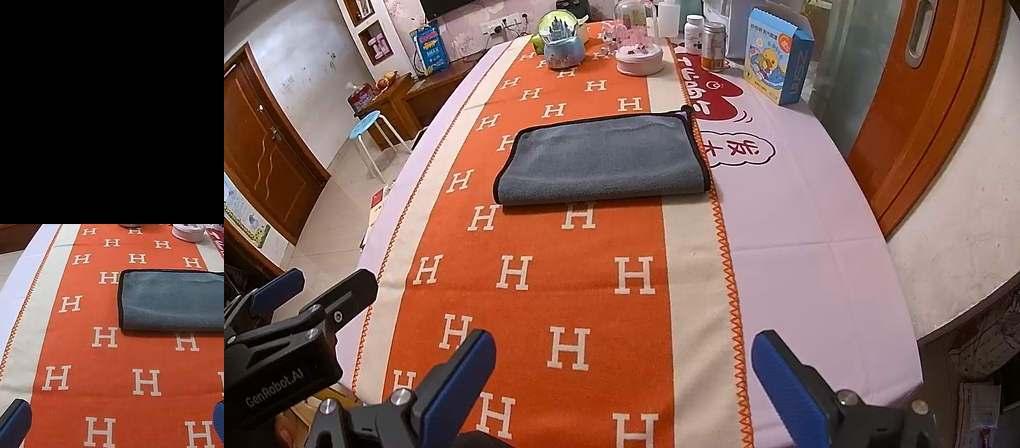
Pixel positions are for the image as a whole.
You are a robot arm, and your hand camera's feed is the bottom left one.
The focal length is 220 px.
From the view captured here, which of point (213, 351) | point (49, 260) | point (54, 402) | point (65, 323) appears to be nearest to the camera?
point (54, 402)

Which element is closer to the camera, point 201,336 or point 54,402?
point 54,402

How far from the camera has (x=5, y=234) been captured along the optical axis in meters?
1.905

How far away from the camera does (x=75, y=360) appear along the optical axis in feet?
1.232

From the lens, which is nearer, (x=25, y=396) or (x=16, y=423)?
(x=16, y=423)

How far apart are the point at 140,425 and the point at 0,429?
25.7 centimetres

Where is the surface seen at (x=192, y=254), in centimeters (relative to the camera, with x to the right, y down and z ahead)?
(23.0, -23.7, 56.6)

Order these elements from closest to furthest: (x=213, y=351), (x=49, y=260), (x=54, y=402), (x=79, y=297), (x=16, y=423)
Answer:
1. (x=16, y=423)
2. (x=54, y=402)
3. (x=213, y=351)
4. (x=79, y=297)
5. (x=49, y=260)

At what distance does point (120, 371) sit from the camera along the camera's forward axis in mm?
358

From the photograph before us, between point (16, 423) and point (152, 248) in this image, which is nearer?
point (16, 423)

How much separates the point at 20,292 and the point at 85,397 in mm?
327

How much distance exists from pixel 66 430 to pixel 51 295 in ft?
1.001

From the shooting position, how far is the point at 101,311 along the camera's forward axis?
1.453ft

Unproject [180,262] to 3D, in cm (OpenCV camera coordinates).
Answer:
(18.2, -19.6, 53.8)

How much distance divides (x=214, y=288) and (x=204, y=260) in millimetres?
142

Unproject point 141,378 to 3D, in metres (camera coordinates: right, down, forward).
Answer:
(0.048, 0.070, 0.348)

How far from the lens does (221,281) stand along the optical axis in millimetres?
466

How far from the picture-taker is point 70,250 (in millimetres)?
603

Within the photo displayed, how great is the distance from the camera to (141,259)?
55.2 cm

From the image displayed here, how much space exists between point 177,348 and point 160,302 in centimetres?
10.8

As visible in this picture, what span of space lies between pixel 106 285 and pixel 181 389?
287 millimetres

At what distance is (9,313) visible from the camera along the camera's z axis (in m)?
0.460

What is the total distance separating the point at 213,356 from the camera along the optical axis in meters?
0.363
